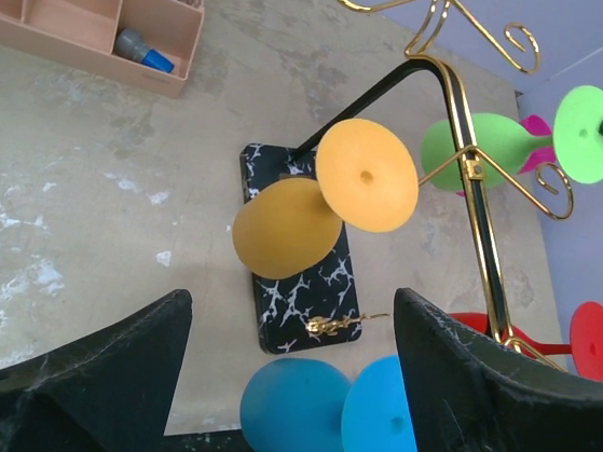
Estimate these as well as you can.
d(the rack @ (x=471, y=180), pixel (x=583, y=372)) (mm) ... 170
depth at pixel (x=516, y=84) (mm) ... 997
